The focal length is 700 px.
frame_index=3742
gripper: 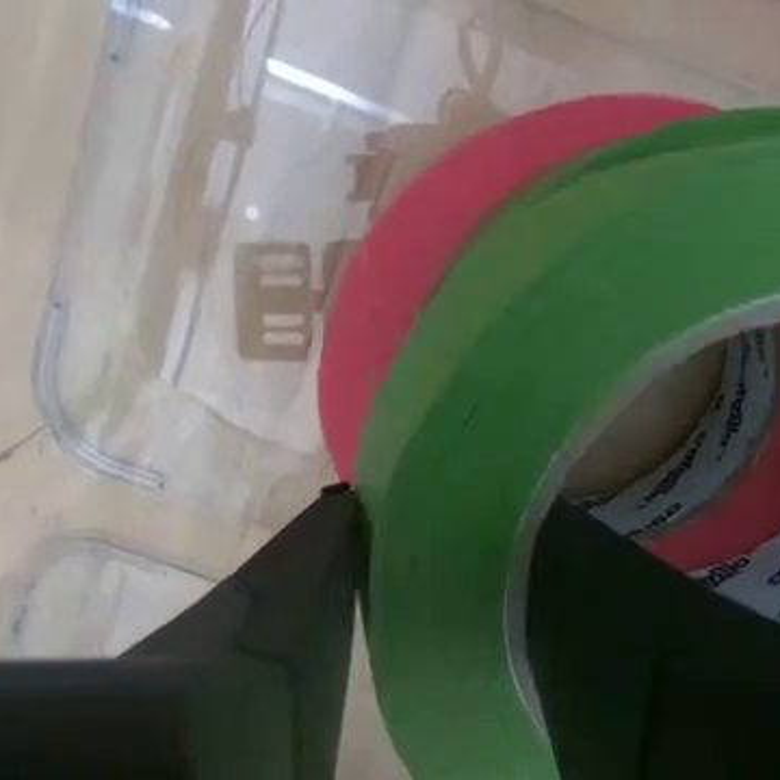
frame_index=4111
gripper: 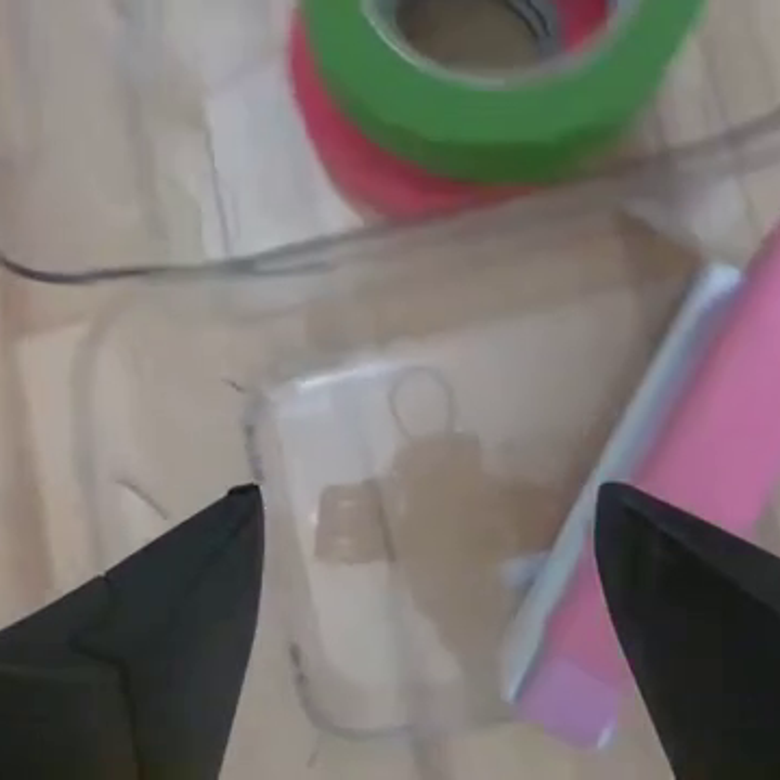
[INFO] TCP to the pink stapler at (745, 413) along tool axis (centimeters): 7.7
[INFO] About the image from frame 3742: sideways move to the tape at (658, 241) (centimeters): right by 2.2
